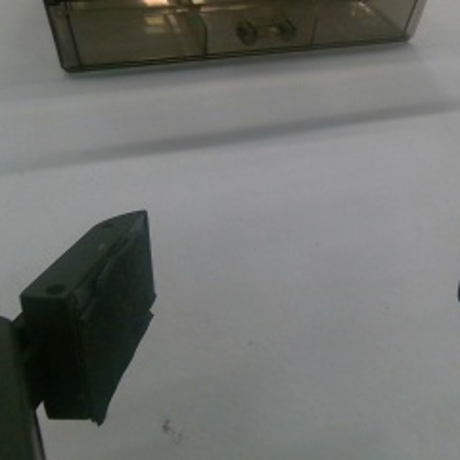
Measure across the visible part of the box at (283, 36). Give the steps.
Actual size ≈ 23.4 cm
Edge pixels: (52, 36), (411, 36)
Apparent size = 411 − 52 = 359 px
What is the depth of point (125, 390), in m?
0.132
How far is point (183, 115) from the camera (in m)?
0.224
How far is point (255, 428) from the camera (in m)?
0.129
